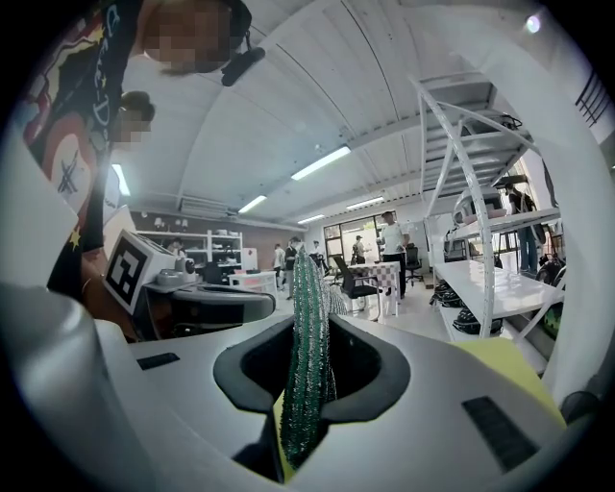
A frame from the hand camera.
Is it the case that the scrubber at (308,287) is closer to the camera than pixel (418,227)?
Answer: Yep
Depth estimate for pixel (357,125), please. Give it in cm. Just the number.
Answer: 187.5
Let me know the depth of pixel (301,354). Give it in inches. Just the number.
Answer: 2.9
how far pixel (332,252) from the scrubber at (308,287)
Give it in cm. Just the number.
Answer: 438.4
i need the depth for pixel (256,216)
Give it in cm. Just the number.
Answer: 522.0
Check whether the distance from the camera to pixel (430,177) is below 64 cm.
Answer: Nope
